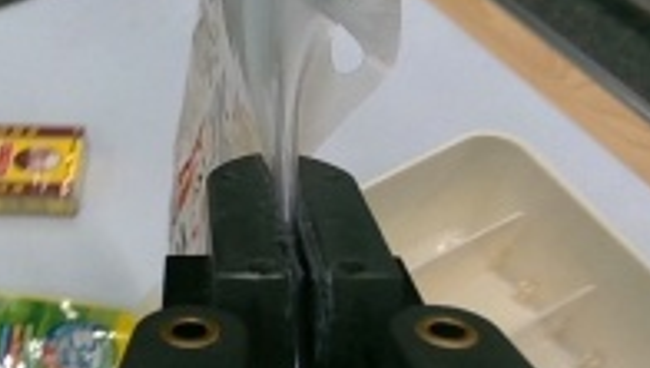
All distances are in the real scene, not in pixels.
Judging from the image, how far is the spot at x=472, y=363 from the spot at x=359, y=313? They're about 1.5 centimeters apart.
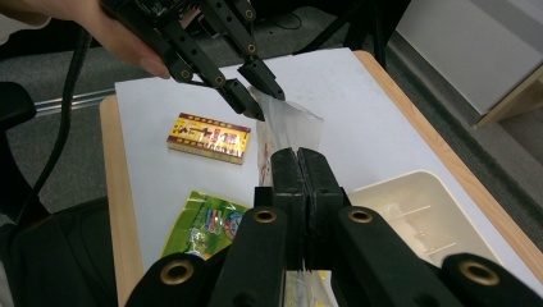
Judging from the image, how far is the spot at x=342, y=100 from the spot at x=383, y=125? They're about 9.1 centimeters apart.
